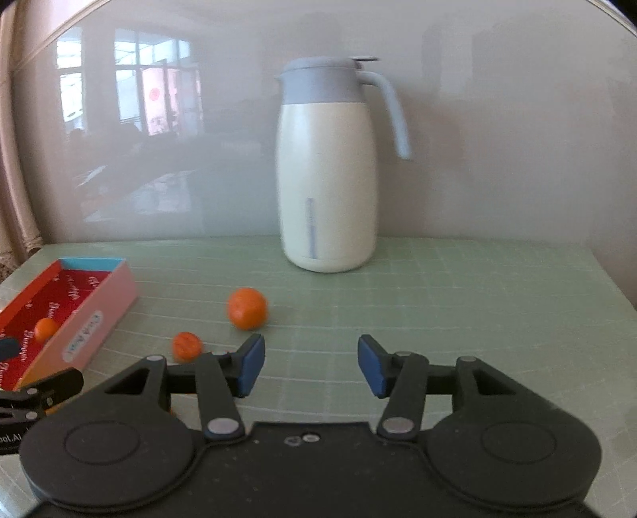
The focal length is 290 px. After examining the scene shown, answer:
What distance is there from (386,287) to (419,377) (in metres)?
0.284

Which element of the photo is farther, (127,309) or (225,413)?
(127,309)

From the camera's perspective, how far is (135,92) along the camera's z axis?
401 millimetres

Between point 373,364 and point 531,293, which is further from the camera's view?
point 531,293

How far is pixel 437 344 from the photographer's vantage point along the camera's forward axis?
0.895 ft

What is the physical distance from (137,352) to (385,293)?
0.965 feet

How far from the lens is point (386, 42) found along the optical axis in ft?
1.083

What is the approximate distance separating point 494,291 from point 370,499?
37.1 cm

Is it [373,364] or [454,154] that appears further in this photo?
[454,154]

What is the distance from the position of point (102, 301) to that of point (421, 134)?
488 millimetres

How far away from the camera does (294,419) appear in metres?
0.216

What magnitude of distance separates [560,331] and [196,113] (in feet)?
2.007

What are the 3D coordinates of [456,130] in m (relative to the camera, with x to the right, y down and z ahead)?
(0.221, -0.217, 0.382)

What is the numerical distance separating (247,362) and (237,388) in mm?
12

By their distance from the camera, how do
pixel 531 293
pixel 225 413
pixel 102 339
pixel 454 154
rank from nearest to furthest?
pixel 225 413 → pixel 102 339 → pixel 531 293 → pixel 454 154

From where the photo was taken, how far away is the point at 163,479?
0.038 m

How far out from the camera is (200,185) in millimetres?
485

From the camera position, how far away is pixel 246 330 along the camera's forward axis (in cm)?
30.6

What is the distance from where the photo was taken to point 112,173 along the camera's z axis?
0.488 m

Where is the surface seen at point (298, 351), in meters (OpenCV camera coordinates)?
(-0.014, 0.076, 0.279)

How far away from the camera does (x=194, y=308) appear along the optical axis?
0.341 meters

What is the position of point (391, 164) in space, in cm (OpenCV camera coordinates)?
(12.1, -16.5, 42.6)

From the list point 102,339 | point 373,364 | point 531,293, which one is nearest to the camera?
point 373,364
